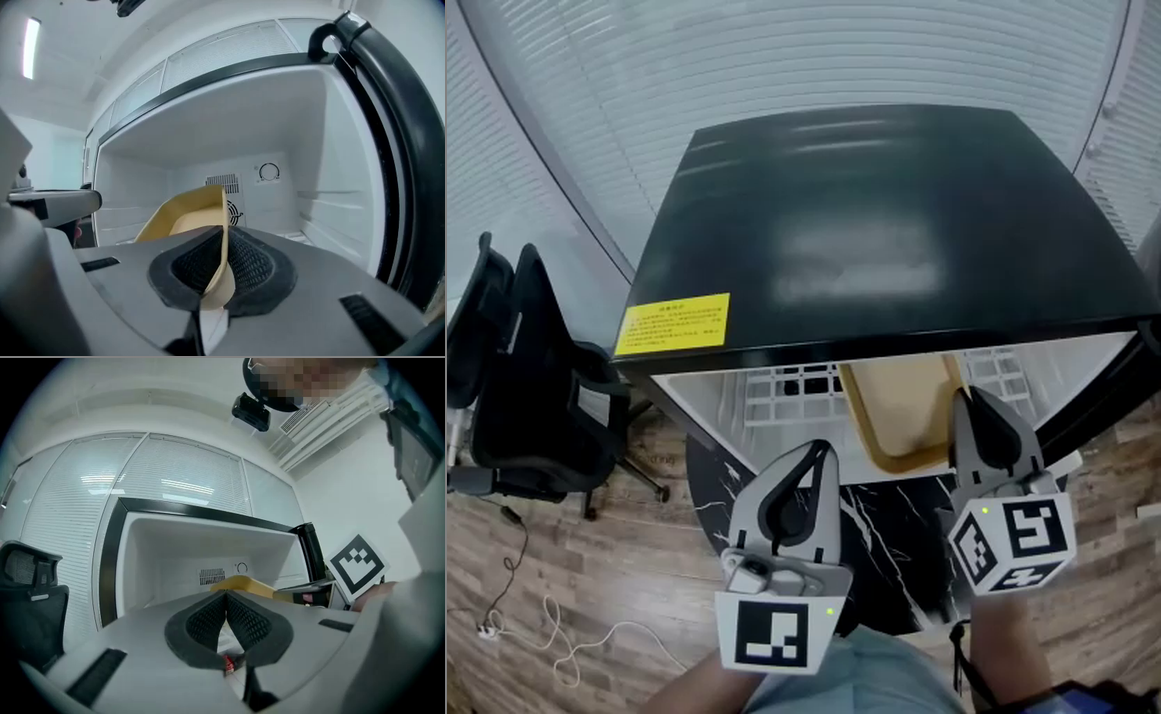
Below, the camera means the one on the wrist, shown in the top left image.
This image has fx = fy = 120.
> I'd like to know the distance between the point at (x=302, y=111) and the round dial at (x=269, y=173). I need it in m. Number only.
0.163
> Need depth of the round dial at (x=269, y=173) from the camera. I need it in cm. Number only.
26.2
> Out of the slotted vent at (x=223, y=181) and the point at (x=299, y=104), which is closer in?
point at (x=299, y=104)
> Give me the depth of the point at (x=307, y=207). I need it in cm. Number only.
16.4
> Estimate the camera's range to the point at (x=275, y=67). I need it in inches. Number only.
2.8
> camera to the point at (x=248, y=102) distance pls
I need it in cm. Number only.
10.8
